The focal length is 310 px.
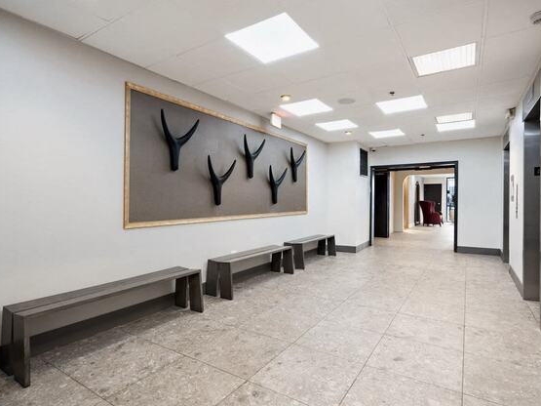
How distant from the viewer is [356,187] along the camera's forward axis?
7.70 m

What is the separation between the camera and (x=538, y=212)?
3.97m

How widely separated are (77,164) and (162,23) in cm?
151

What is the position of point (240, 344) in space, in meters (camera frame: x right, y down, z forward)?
(-0.27, 1.28, 2.83)

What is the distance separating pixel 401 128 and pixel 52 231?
6.03 m

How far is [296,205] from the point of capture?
660 centimetres

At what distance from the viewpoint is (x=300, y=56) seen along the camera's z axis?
10.6ft

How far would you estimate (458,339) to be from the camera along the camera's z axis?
290cm

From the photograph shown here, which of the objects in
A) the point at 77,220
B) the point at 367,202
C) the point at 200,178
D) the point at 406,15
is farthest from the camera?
the point at 367,202

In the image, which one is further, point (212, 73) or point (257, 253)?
point (257, 253)

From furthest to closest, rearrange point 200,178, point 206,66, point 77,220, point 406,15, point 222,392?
point 200,178 → point 206,66 → point 77,220 → point 406,15 → point 222,392

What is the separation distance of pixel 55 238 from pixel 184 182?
63.3 inches

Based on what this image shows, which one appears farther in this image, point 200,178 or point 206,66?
point 200,178

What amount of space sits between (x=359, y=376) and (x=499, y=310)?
245cm

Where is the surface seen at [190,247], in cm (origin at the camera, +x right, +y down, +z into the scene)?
(-106, 59, 417)

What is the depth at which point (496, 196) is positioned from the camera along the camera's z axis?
283 inches

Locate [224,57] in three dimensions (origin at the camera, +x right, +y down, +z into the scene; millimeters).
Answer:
(-479, -1532, 3283)

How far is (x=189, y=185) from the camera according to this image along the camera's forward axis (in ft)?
13.6

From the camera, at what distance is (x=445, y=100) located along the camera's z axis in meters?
4.53

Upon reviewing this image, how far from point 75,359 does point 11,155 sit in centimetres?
174

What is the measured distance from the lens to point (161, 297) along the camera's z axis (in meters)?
3.77

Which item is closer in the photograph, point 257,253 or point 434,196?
point 257,253

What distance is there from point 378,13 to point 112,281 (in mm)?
3509
